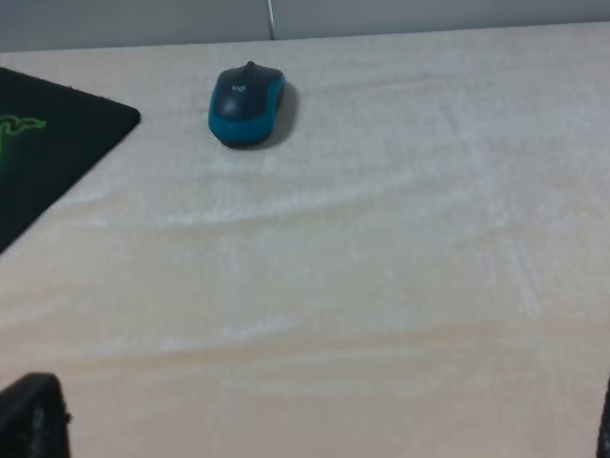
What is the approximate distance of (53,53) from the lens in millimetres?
693

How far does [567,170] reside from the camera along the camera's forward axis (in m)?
0.516

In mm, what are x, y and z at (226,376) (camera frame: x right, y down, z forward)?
(-48, 89, 417)

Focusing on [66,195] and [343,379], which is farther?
[66,195]

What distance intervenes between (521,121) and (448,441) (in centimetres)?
28.9

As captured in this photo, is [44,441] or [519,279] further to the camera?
[519,279]

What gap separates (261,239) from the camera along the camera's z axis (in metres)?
0.494

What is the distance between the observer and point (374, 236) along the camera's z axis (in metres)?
0.487

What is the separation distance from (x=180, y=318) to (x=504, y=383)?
0.205 metres

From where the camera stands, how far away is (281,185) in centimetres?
53.2

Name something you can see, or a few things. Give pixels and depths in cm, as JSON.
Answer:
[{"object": "mouse", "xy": [244, 102], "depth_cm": 54.9}]

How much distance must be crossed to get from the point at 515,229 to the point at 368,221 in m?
0.101

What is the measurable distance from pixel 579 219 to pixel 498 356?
0.429 ft

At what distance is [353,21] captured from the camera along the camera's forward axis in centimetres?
66.7

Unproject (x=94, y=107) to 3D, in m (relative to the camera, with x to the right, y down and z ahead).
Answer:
(-0.185, -0.107, 0.617)

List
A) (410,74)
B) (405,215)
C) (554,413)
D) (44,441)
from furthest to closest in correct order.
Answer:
(410,74) > (405,215) > (554,413) > (44,441)

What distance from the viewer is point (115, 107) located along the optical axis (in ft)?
2.016

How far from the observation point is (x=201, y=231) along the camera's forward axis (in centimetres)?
50.5
